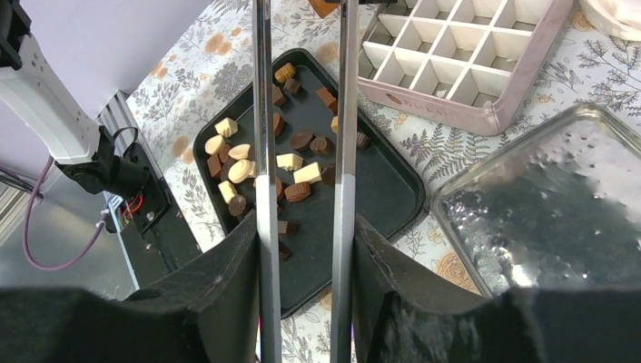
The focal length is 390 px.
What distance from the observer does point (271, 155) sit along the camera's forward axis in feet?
0.39

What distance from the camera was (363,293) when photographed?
0.10 meters

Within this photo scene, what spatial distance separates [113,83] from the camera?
857mm

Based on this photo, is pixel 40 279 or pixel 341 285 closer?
pixel 341 285

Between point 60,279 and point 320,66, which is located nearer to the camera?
point 320,66

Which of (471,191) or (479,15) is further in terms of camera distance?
(479,15)

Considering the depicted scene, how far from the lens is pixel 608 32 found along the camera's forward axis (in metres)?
0.39

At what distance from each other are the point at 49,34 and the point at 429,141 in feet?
2.45

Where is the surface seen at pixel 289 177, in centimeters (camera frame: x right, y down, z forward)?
(-4.3, -0.6, 53.4)

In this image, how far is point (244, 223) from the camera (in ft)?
0.41

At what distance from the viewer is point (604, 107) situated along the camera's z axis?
1.233 ft

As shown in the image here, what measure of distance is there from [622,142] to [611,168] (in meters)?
0.03

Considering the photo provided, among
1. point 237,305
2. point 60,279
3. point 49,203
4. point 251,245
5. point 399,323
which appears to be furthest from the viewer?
point 49,203

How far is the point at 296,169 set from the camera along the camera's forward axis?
527mm

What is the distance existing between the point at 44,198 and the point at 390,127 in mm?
807

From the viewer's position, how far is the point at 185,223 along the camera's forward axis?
23.82 inches

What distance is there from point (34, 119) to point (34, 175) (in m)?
0.53

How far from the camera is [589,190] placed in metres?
0.36

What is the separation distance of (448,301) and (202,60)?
2.590 ft

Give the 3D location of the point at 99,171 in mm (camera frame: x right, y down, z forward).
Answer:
(-334, -14, 579)

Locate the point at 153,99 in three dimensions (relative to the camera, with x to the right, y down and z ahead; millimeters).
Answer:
(-341, -168, 786)

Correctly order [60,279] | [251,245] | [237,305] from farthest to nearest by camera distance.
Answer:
[60,279], [251,245], [237,305]

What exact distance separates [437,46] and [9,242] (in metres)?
0.98
